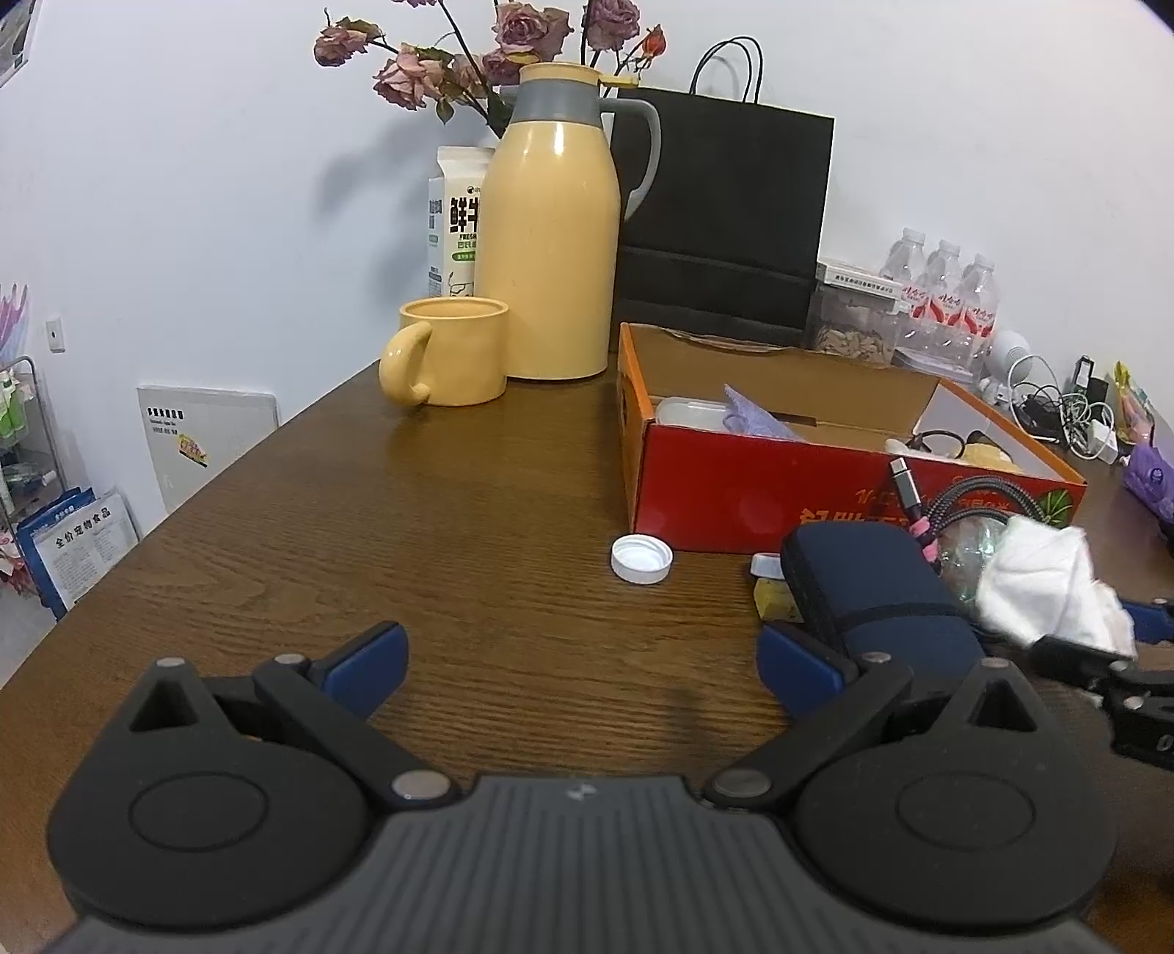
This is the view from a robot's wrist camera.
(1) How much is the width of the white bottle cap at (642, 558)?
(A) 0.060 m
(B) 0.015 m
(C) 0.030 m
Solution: C
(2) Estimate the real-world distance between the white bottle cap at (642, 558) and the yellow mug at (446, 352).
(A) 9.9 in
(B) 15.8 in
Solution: A
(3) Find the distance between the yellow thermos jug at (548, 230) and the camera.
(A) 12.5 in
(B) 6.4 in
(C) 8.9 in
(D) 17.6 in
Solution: D
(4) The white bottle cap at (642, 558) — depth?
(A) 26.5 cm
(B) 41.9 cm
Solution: A
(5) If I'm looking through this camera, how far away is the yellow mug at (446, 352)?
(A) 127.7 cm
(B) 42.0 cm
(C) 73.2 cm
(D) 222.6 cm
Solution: B
